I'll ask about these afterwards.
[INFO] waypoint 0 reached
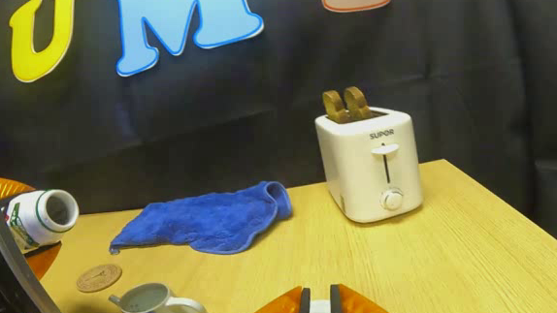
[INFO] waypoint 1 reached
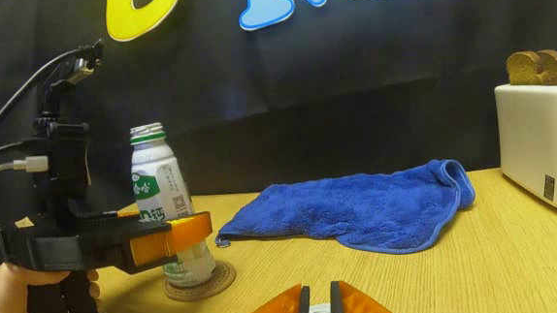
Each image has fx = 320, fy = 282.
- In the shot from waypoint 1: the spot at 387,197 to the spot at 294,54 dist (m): 0.348
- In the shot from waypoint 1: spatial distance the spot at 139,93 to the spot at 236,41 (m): 0.297
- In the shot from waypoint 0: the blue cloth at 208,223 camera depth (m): 0.532
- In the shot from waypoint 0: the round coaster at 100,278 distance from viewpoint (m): 0.413
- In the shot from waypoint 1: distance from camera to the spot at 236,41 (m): 0.596
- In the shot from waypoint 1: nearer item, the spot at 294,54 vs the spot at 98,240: spot at 98,240
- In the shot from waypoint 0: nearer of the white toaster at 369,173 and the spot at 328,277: spot at 328,277
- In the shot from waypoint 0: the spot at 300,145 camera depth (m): 0.684
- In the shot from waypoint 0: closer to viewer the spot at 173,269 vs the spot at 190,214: spot at 173,269
